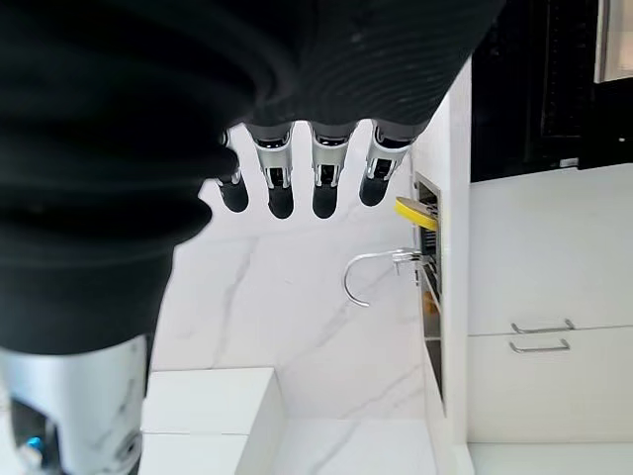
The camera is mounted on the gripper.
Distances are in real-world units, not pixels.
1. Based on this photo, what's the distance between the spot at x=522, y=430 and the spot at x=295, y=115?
1233 mm
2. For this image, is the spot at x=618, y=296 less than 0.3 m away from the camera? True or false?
false
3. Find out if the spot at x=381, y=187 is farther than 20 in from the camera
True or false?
false
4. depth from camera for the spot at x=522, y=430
944 mm
